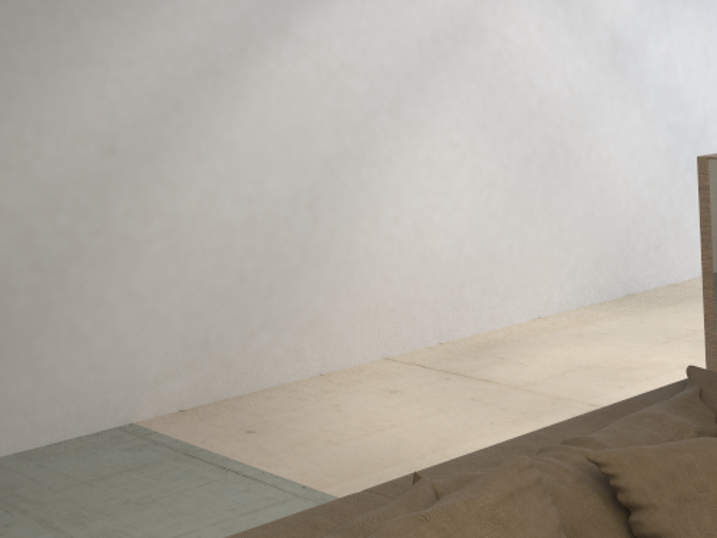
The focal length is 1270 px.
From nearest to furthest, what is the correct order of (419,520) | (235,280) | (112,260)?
(419,520) → (112,260) → (235,280)

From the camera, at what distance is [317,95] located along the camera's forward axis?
4.89 meters

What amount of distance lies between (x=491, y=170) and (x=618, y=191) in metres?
0.89

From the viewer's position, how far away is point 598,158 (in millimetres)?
5986

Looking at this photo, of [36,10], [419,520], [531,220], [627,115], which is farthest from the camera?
[627,115]

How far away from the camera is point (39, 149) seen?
13.8ft

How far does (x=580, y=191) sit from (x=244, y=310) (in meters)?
1.92

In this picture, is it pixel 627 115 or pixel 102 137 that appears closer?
pixel 102 137

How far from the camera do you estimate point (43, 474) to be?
4.03 metres

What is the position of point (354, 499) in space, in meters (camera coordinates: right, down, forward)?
(0.00, 0.31, 1.76)

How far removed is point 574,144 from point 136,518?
10.0 ft

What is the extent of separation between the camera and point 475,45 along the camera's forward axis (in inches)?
213

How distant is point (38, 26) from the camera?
414 cm

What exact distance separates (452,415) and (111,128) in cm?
151

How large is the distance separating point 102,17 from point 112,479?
4.98ft

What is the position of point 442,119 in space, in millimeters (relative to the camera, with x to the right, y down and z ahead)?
(354, -628, 5322)

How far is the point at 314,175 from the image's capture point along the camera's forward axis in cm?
492

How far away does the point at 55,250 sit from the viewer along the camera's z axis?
4270mm

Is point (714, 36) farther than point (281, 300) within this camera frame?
Yes

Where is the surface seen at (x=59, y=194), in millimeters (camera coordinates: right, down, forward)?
(-992, -251, 4258)

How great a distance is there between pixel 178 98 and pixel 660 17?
9.25 feet

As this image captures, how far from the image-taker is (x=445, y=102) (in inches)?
210
